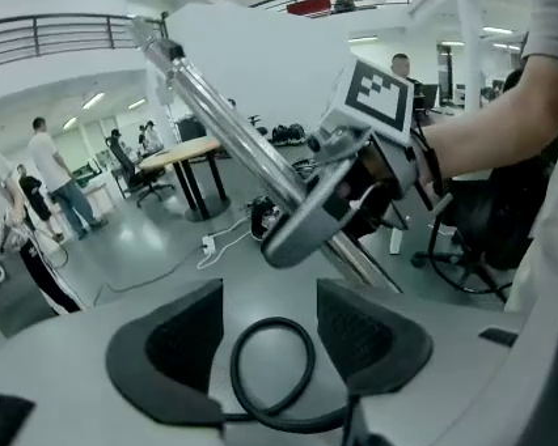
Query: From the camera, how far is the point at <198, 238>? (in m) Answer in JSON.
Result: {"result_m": 1.8}
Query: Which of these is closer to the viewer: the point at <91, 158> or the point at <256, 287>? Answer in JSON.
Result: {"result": "point at <256, 287>"}
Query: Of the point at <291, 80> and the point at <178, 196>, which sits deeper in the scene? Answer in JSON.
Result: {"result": "point at <291, 80>"}
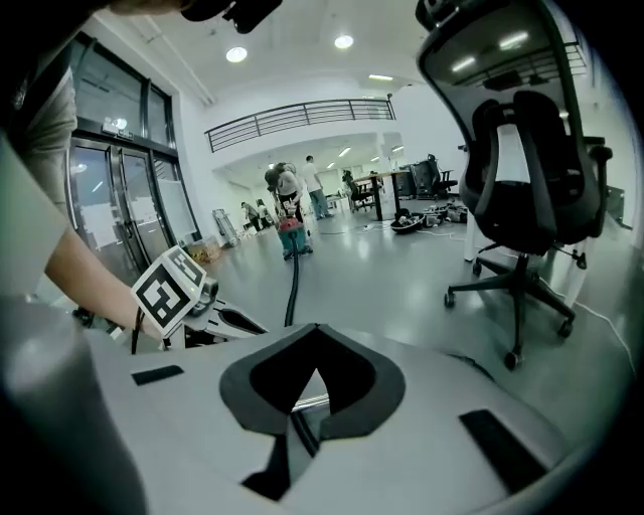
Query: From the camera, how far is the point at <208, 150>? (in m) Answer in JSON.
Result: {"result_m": 3.6}
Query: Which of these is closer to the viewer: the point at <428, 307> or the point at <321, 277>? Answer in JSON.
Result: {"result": "point at <428, 307>"}
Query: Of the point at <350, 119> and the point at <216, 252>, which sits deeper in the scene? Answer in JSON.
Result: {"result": "point at <350, 119>"}
